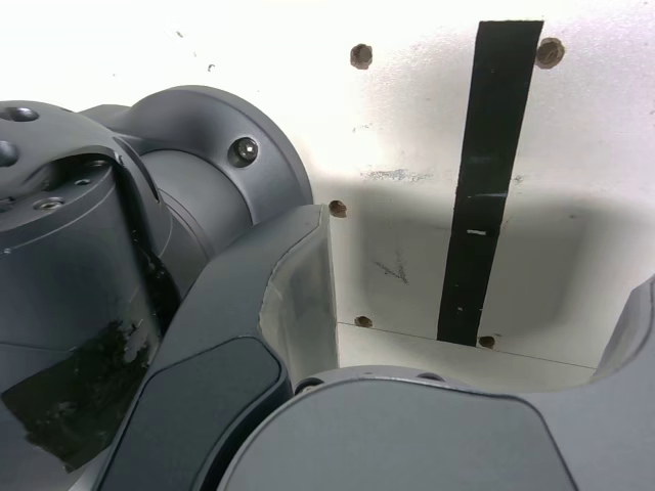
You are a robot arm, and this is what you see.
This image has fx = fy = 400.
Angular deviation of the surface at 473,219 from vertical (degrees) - 90 deg
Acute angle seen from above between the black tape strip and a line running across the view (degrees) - 87 deg
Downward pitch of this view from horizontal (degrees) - 53 deg
